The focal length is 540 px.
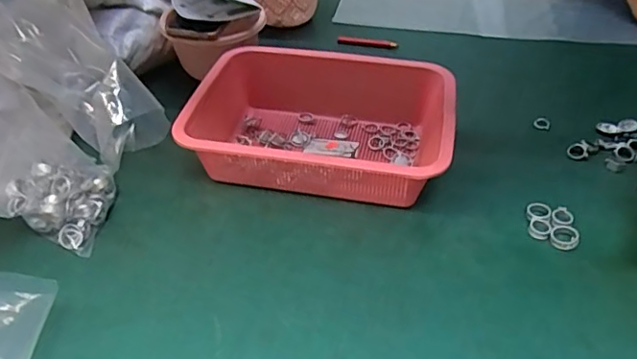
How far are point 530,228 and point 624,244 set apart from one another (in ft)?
0.315

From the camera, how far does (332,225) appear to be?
58.8 cm

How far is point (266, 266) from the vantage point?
54.6cm

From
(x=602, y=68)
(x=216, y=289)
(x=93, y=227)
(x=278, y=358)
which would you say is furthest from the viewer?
(x=602, y=68)

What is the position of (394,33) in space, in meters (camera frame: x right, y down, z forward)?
(0.127, -0.243, 0.898)

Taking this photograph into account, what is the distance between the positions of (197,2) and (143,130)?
20.0cm

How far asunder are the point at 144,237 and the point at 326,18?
1.874 ft

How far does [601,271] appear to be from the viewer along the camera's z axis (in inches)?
21.41

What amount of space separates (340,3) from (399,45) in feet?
0.633

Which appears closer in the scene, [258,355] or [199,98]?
[258,355]

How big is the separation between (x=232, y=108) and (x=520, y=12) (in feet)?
1.944

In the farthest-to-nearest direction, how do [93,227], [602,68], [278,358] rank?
[602,68] → [93,227] → [278,358]

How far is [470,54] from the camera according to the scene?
0.878m

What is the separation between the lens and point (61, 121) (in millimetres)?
675

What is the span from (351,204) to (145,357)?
10.60 inches

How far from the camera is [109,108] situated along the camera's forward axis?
54.9 cm

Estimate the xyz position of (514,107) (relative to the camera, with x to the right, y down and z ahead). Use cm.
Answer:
(27.4, -10.0, 75.4)

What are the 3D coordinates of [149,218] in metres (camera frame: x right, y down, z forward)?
(-0.186, 0.043, 0.594)

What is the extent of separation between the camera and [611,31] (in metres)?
0.931

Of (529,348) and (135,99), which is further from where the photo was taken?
(135,99)

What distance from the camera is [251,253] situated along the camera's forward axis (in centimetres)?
55.7

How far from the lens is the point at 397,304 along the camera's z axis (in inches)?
19.94

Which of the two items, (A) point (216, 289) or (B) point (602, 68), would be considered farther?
(B) point (602, 68)
